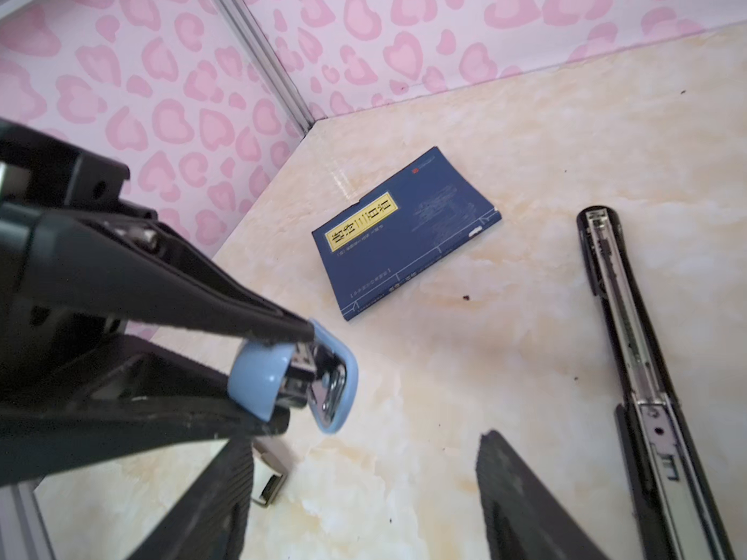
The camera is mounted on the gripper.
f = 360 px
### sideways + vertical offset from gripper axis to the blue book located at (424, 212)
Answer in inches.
Move the gripper 2.9 in to the right and 2.4 in down.

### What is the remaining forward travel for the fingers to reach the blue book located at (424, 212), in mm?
311 mm more.

